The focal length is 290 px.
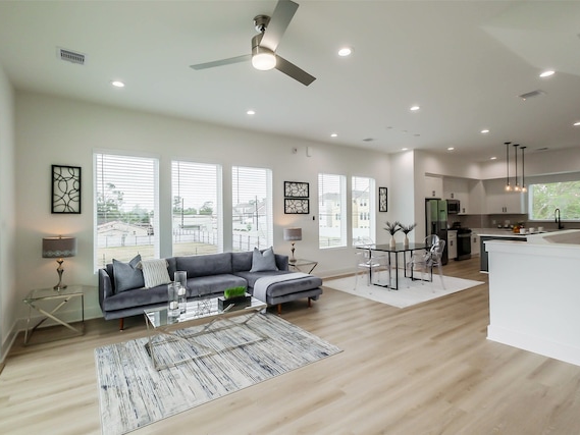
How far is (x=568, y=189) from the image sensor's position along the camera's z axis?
8.04 meters

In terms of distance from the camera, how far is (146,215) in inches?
179

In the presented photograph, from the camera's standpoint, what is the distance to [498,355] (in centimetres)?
302

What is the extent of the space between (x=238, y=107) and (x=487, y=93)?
3.40 meters

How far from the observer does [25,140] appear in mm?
3652

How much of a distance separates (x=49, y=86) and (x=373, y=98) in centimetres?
414

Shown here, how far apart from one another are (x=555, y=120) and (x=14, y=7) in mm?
7337

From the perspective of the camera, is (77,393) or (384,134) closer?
(77,393)

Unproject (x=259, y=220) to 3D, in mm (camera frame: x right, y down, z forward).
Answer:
(-611, 60, 5753)

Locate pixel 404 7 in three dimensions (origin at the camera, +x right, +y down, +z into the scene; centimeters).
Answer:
(87, -161, 228)

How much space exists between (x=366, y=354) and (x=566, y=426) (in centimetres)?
146

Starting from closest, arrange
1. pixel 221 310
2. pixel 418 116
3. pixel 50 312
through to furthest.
pixel 221 310, pixel 50 312, pixel 418 116

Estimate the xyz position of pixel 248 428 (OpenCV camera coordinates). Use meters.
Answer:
(-0.28, 1.42, 1.97)

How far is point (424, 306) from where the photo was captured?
4.59m

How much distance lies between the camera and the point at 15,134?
3.57m

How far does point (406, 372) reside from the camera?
2667 mm

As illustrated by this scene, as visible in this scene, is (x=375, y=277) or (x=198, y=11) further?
(x=375, y=277)

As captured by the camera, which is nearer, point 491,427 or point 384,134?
point 491,427

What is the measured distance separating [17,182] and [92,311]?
6.34 feet

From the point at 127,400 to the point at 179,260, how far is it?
7.91ft

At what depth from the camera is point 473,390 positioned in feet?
7.86

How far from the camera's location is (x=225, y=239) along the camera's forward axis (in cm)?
525

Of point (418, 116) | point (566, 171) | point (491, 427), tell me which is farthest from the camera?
point (566, 171)
